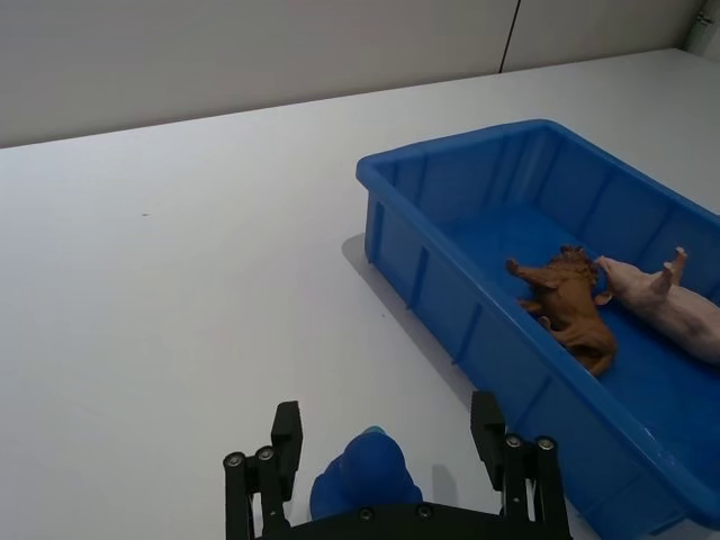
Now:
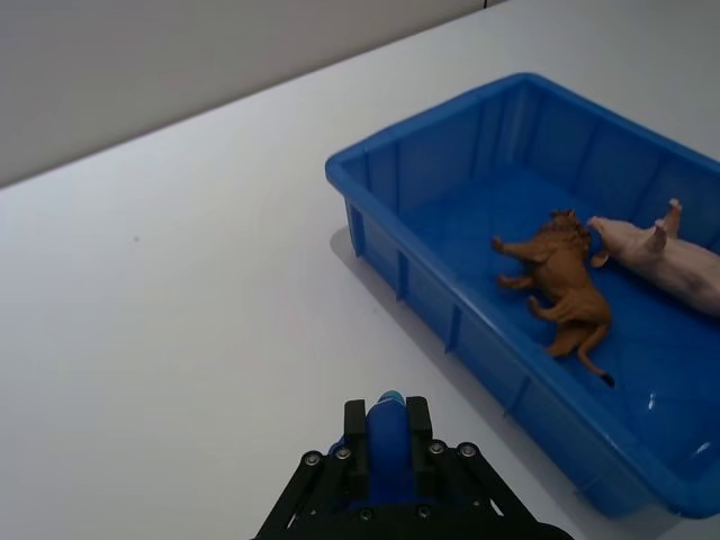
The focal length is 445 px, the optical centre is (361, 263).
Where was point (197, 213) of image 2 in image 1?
[209, 201]
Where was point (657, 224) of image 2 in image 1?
[665, 266]
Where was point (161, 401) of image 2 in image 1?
[150, 374]
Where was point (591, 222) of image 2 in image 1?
[598, 260]
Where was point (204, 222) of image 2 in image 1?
[215, 210]
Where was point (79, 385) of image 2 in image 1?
[62, 346]
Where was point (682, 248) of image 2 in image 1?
[684, 294]
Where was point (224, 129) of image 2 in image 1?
[244, 132]
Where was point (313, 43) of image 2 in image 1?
[340, 71]
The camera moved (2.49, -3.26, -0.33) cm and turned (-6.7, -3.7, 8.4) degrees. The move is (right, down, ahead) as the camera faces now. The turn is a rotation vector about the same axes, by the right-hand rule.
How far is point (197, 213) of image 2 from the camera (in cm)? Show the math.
Match in image 1: (209, 201)
Lens distortion: small
Without the rotation = (209, 201) rotated by (6.7, 3.7, -8.4) degrees = (226, 170)
Shift in y = 170 - 213 = -43 px
Pixels from centre = 170 - 263 = -93 px
Depth = (focal length · move down - pixels from centre · move ahead) / shift = (445 · (-3.26) - (-93) · (-0.33)) / (-43) = (-1450.7 - 30.69) / (-43) = -1481.39 / (-43) = 34.5 cm
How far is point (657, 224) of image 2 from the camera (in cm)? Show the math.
Match in image 1: (665, 266)
Lens distortion: small
Without the rotation = (665, 266) rotated by (6.7, 3.7, -8.4) degrees = (706, 163)
Shift in y = 163 - 224 = -61 px
Pixels from centre = 163 - 263 = -100 px
Depth = (focal length · move down - pixels from centre · move ahead) / shift = (445 · (-3.26) - (-100) · (-0.33)) / (-61) = (-1450.7 - 33) / (-61) = -1483.7 / (-61) = 24.3 cm
